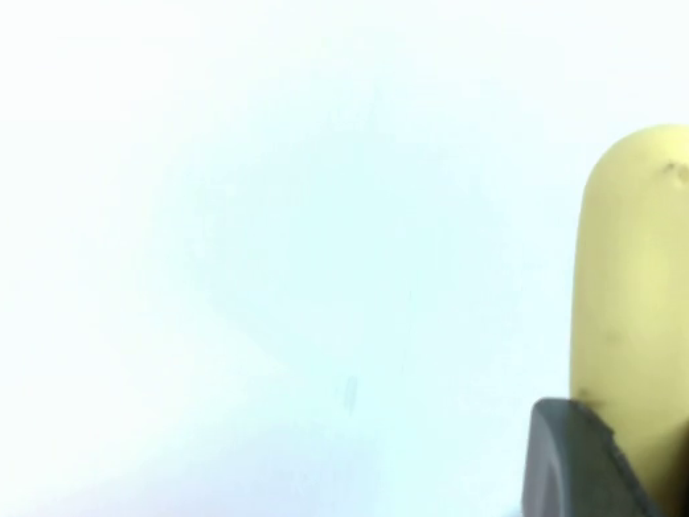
Find the depth of the spot at pixel <657, 241>.
about 0.107 m
Find the depth of the spot at pixel <676, 284>.
about 0.108 m
Find the depth of the spot at pixel <649, 245>.
about 0.107 m
Find the depth of the spot at pixel <606, 505>.
about 0.084 m
Estimate how far the spot at pixel <649, 245> lies from the spot at pixel <676, 284> in the physical scene.
about 0.007 m
